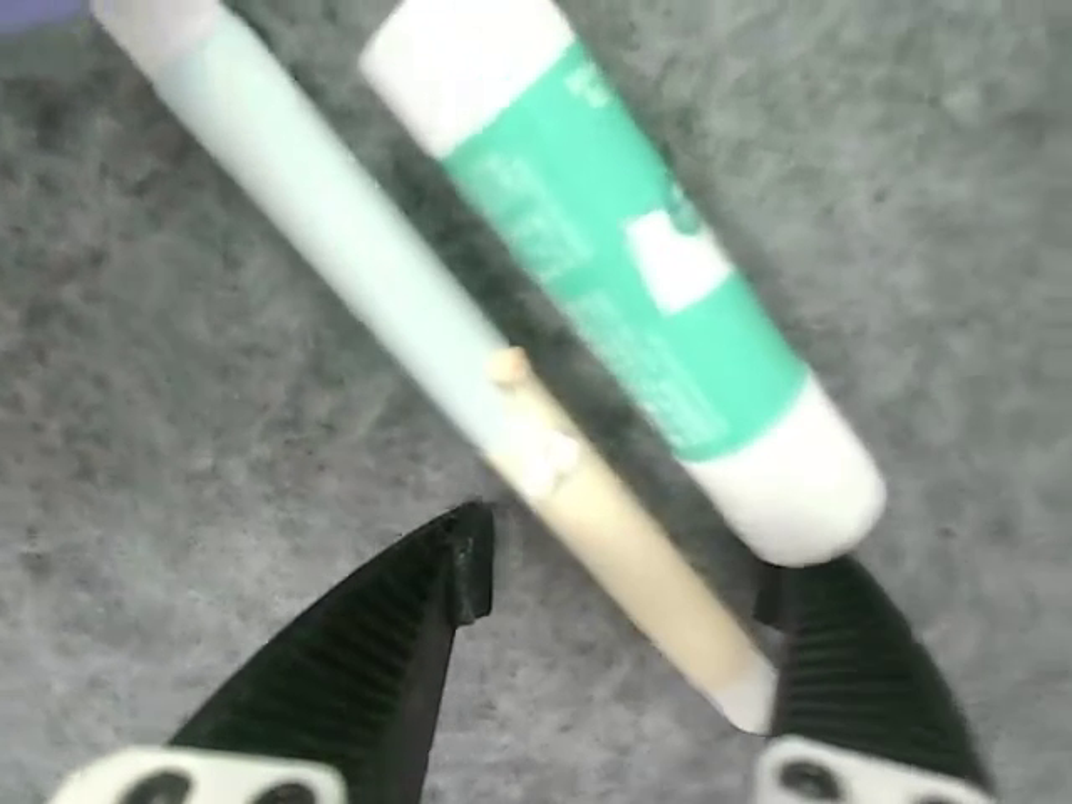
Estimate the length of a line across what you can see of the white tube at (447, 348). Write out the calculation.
Real size ≈ 1.3 cm
Edges: (415, 378), (483, 316)
Size in the image = √((483 − 415)² + (378 − 316)²) = 92 px
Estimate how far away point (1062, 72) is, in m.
0.097
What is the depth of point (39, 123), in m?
0.101
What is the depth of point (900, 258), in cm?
10.7
